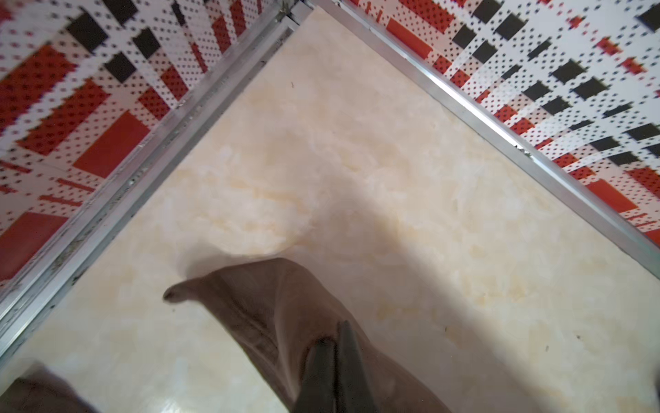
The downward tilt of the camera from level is 76 deg.
